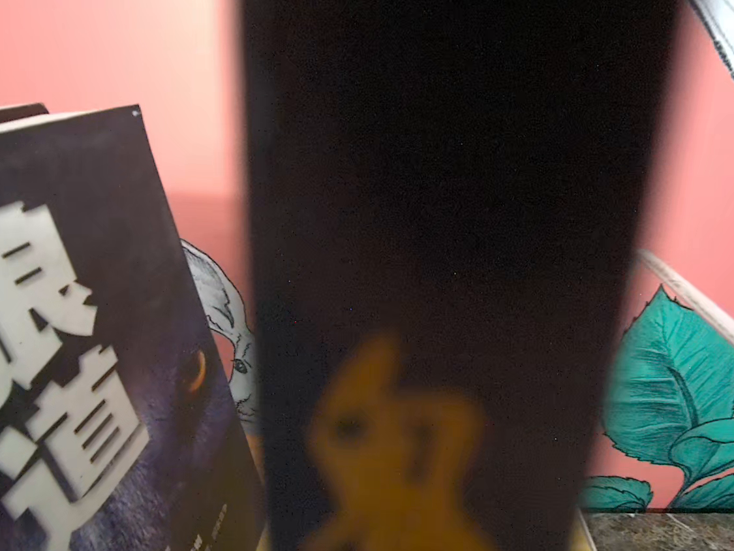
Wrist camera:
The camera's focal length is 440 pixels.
From where the picture was taken, pixel [203, 3] is about 30 centimeters away.
Measured point to point, pixel [60, 471] and pixel [83, 162] are 9 centimeters apart.
Seen from the camera, of pixel [179, 309] and pixel [49, 260] the further one is pixel [179, 309].
The camera is separated from pixel [90, 476] by 15 centimeters.
Of pixel [171, 74] and pixel [83, 162], the one sitting further away is pixel [171, 74].
Seen from the camera, pixel [60, 471] lies at a depth of 14 centimeters.
